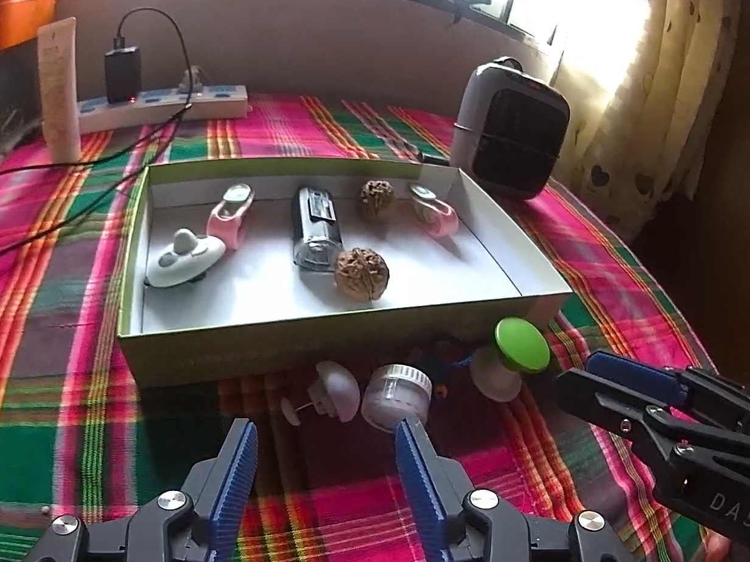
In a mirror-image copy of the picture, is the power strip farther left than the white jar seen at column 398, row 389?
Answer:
No.
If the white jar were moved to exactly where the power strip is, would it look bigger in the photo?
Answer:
No.
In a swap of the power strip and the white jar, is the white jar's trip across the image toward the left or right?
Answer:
Left.
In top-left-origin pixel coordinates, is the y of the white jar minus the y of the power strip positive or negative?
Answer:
Positive.
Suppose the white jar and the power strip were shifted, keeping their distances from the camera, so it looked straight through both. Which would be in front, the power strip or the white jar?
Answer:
The white jar.
